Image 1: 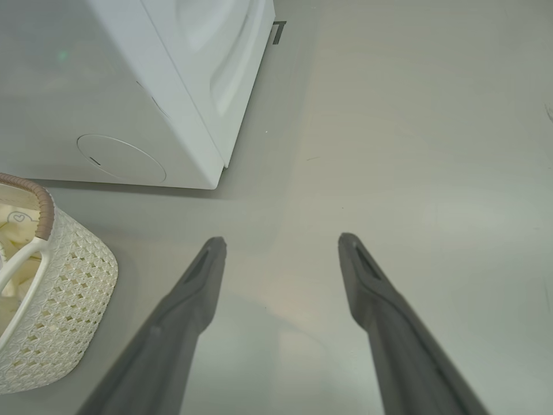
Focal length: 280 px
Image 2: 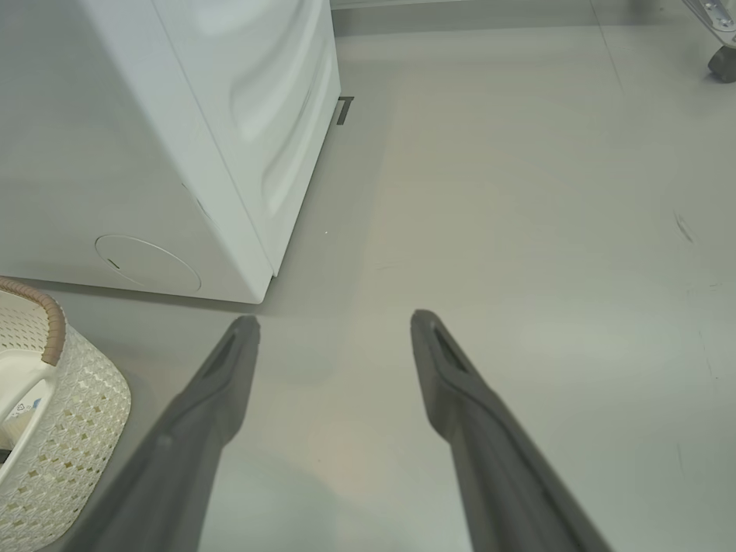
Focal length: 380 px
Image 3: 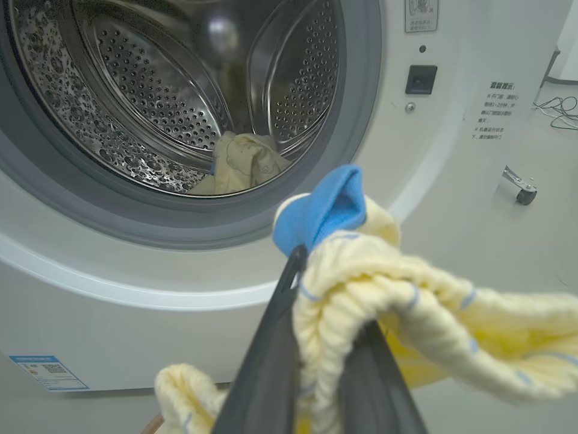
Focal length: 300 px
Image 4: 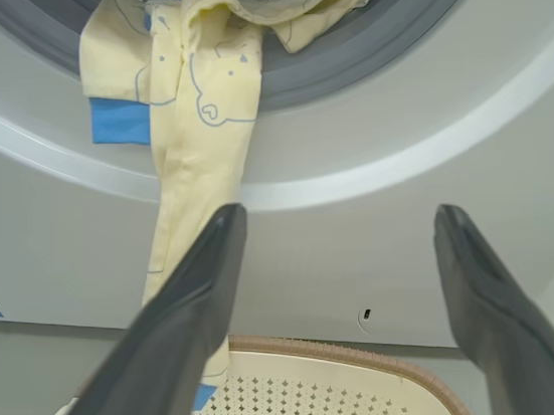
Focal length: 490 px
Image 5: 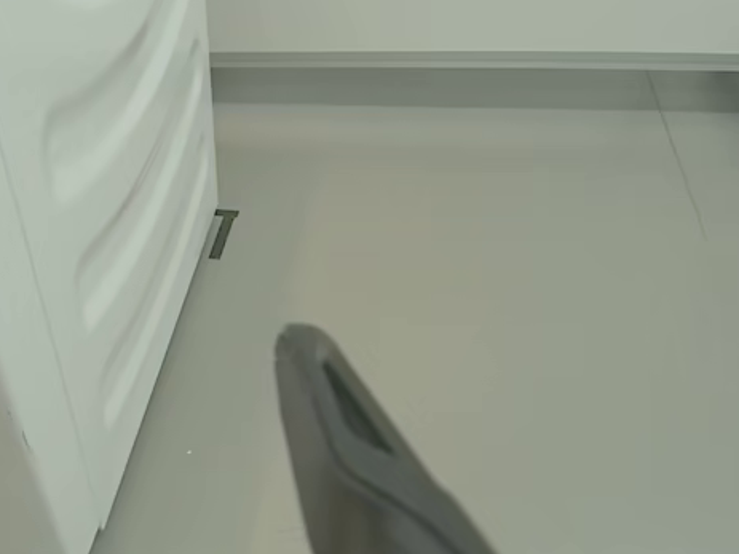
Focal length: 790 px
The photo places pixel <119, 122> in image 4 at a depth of 12.5 inches.
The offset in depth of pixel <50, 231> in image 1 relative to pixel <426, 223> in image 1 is -3.3 inches.
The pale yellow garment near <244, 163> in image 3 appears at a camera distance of 17.3 inches.
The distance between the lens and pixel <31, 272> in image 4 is 18.4 inches.
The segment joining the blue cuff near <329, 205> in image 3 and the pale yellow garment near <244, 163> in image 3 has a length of 13.9 inches.
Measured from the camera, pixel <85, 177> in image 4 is 14.8 inches away.
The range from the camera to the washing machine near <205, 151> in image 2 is 11.3 inches.
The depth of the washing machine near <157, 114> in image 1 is 10.9 inches.
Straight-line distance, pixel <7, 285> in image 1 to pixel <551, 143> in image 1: 26.0 inches.
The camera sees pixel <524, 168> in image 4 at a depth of 12.8 inches.
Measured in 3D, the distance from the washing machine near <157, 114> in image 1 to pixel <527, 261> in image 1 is 17.1 inches.
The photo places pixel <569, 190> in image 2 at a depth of 20.6 inches.
